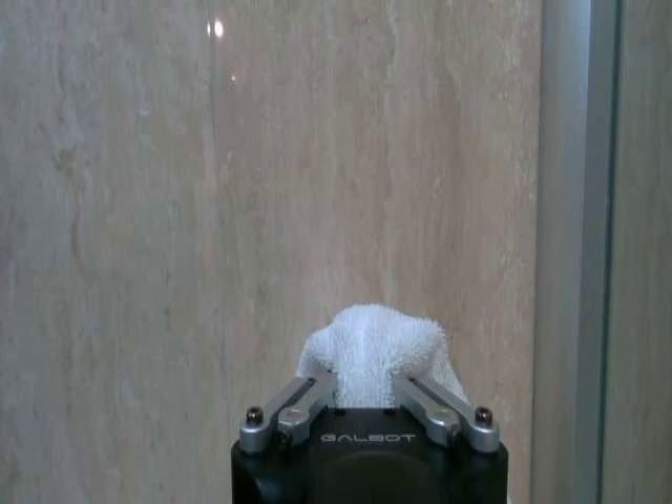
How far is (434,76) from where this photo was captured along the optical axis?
253 millimetres

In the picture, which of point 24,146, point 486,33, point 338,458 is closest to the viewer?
point 338,458

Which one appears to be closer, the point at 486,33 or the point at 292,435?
the point at 292,435

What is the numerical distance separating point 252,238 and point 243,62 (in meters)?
0.089

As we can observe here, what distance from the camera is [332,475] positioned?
11.0cm

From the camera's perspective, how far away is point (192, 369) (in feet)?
0.770

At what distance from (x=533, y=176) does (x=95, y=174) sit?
0.318m

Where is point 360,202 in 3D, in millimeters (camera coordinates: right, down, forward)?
(15, -31, 249)

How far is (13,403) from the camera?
217mm

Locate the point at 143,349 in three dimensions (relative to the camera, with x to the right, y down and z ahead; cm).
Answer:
(-13.3, 4.6, 22.8)

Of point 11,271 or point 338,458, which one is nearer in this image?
point 338,458

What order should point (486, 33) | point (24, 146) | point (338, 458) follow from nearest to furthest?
1. point (338, 458)
2. point (24, 146)
3. point (486, 33)

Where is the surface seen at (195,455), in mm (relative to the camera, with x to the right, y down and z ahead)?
(-102, 104, 239)

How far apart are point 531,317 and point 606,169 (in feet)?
0.320

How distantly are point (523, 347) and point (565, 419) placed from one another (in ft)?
0.156

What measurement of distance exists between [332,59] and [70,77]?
0.545 ft

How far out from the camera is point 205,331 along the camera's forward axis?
0.770 feet

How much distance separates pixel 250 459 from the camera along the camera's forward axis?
118mm

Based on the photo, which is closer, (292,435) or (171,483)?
(292,435)

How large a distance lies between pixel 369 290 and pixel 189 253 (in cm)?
12.7

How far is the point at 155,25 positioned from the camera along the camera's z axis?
0.715 feet

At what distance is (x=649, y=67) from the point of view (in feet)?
0.761

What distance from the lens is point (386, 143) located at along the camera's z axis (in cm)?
25.0
